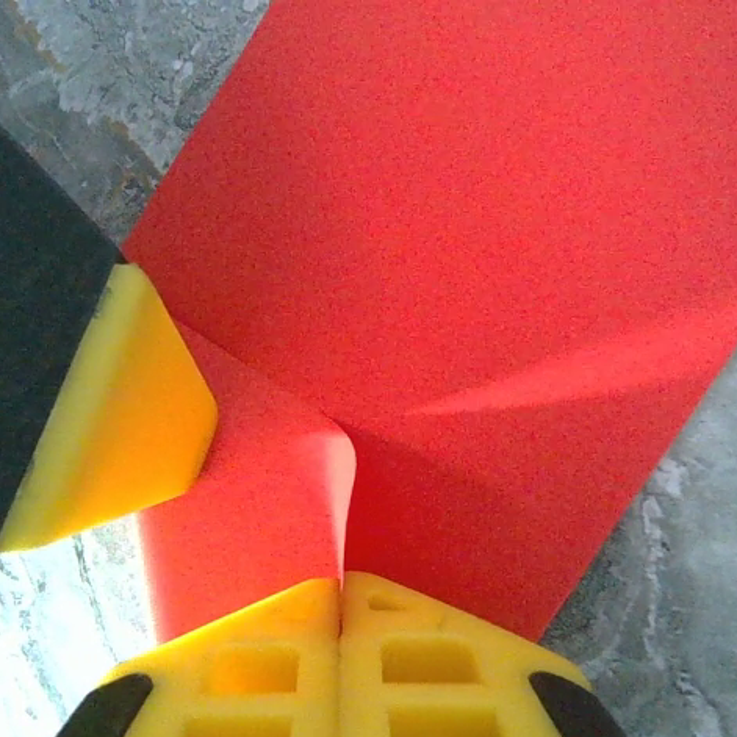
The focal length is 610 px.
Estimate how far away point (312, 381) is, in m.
0.103
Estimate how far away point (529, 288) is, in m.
0.094
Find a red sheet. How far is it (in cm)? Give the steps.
Location: (493, 230)
Edge pixels: (243, 55), (717, 371)
Size in the image = √((717 - 243)² + (371 - 55)²) = 570 px
Physical size ≈ 9.8 cm
Distance from the camera = focal length × physical size / size in the image = 610 × 9.8 / 570 = 10.5 cm
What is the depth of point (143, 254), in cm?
11.7
